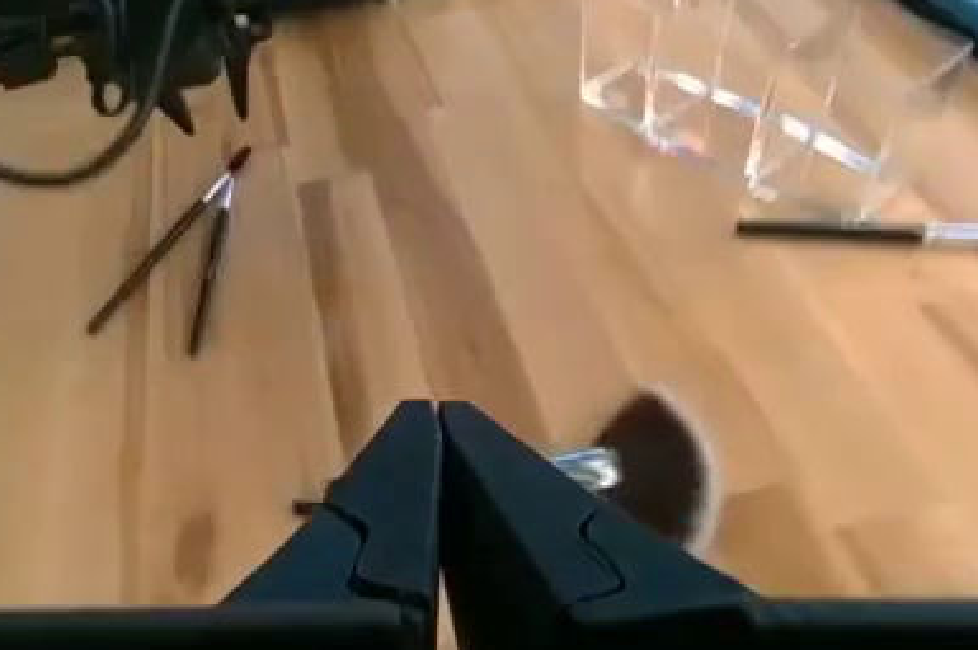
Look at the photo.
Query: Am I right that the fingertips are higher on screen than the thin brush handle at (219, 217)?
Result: no
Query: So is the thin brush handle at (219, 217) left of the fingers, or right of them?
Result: left
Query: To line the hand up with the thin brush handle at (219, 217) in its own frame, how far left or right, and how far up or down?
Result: 96 millimetres left, 71 millimetres down
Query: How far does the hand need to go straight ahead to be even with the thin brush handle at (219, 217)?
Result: 360 millimetres
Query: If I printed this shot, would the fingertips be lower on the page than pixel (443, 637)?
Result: no
